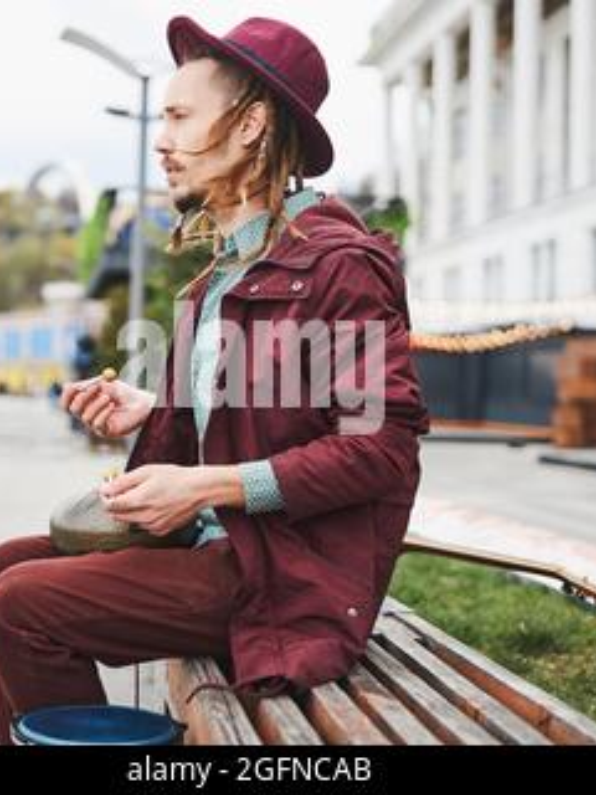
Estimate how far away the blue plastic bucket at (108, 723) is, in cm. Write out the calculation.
Endpoints: (11, 726), (181, 724)
Physical size ≈ 24.2 cm
Size in the image = sqrt((181 - 11)^2 + (726 - 724)^2) = 170 px
Focal length ≈ 1320 px
Distance from the camera = focal length * physical size / size in the image = 1320 * 24.2 / 170 = 187.9 cm
